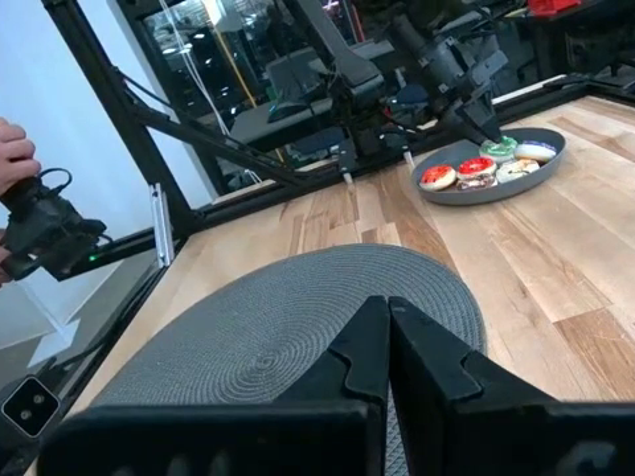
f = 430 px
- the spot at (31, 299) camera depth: 2790 mm
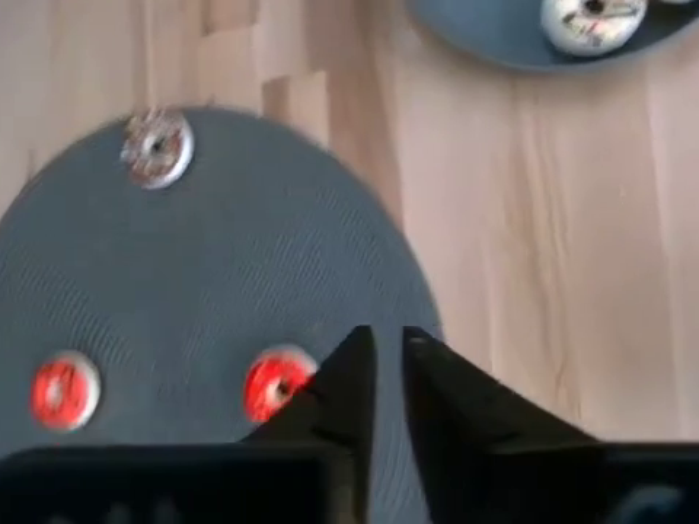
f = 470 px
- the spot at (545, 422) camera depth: 63 mm
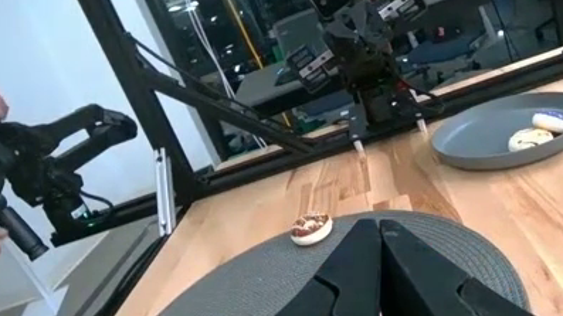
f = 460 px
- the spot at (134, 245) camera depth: 756 mm
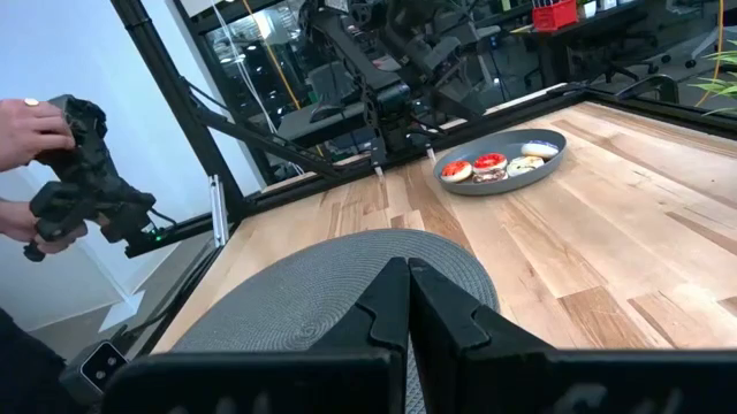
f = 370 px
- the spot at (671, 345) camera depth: 236 mm
